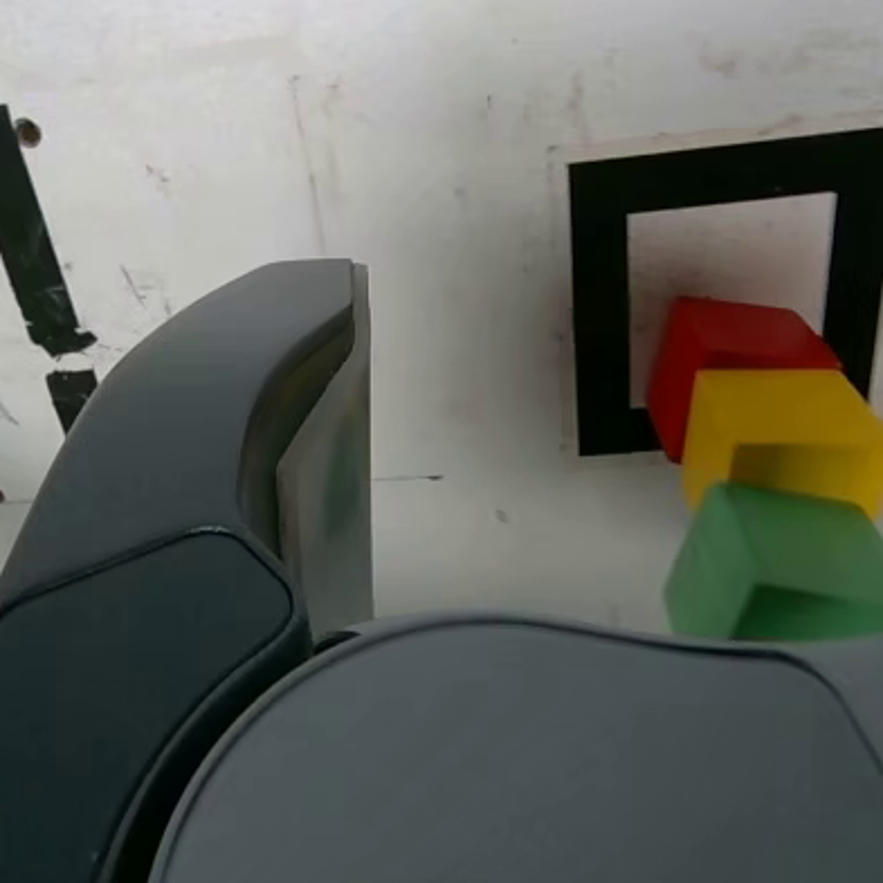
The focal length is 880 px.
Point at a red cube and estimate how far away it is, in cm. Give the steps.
Location: (711, 333)
Endpoints: (648, 398), (793, 312)
Span in the image = sqrt((793 - 648)**2 + (398 - 312)**2) = 169 px
Actual span ~ 5.1 cm
Distance from the camera = focal length * actual span / span in the image = 880 * 5.1 / 169 = 26.6 cm
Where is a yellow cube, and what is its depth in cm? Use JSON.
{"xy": [789, 430], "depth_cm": 21.5}
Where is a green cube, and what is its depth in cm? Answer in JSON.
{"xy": [776, 565], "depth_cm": 19.2}
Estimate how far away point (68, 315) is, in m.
0.30
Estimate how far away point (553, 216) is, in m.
0.27
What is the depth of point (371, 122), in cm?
26.5
